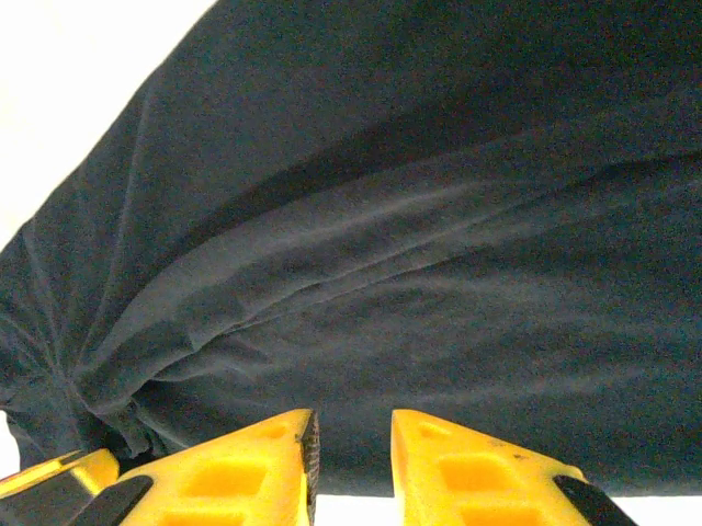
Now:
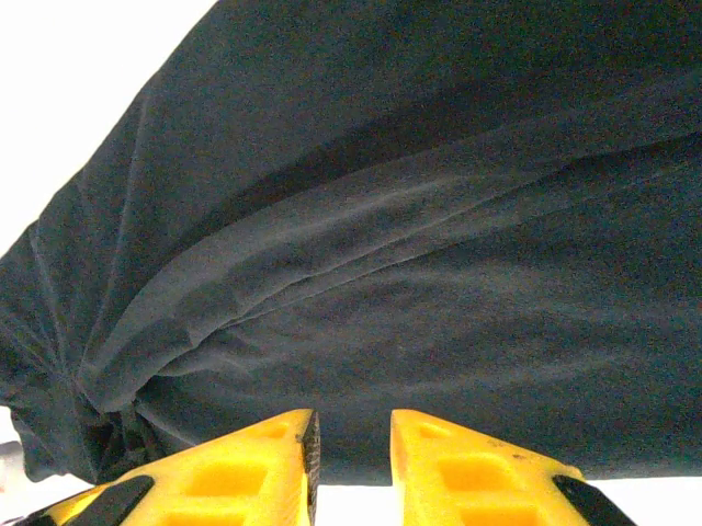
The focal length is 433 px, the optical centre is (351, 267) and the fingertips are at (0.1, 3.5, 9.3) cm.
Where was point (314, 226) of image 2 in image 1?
[326, 230]
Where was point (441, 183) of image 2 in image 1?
[460, 189]
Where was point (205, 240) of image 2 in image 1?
[209, 241]
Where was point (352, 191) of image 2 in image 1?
[367, 194]
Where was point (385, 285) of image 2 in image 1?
[399, 292]
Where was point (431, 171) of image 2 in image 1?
[449, 176]
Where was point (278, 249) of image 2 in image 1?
[286, 253]
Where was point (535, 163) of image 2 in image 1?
[560, 171]
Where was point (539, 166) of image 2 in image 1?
[564, 173]
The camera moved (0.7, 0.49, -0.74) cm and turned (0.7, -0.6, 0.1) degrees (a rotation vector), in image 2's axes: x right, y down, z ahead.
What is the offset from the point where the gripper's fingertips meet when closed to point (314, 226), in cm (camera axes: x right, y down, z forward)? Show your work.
Match in image 1: (326, 230)
Lens distortion: small
Without the rotation = (326, 230) rotated by (-0.7, 0.6, -0.1) degrees = (331, 235)
Disparity in x = 331 - 314 = 17 px
Pixels from centre = 331 - 351 = -20 px
Depth = (focal length * move right - pixels from centre * move ahead) / disparity = (433 * 0.7 - (-20) * (-0.74)) / 17 = (303.1 - 14.8) / 17 = 288.3 / 17 = 17.0 cm
Right of the camera = (x - centre x) * depth / focal length = (314 - 351) * 17.0 / 433 = -1.5 cm
Down from the camera = (y - centre y) * depth / focal length = (226 - 267) * 17.0 / 433 = -1.6 cm
Offset = (right, down, depth) - fingertips = (-1.5, -1.6, 17.0) - (0.1, 3.5, 9.3) = (-1.6, -5.1, 7.7) cm
If I closed now, would that point be between the fingertips? no
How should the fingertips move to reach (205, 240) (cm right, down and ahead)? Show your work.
Match in image 1: (209, 241)
Lens distortion: small
Without the rotation = (209, 241) rotated by (-0.7, 0.6, -0.1) degrees = (214, 247)
Disparity in x = 214 - 205 = 9 px, too small to triangulate
Estimated depth: about 20.9 cm
Right of the camera = (x - centre x) * depth / focal length = (205 - 351) * 20.9 / 433 = -7.0 cm
Down from the camera = (y - centre y) * depth / focal length = (240 - 267) * 20.9 / 433 = -1.3 cm
Offset = (right, down, depth) - fingertips = (-7.0, -1.3, 20.9) - (0.1, 3.5, 9.3) = (-7.1, -4.8, 11.6) cm
If I closed now, would that point be between the fingertips? no
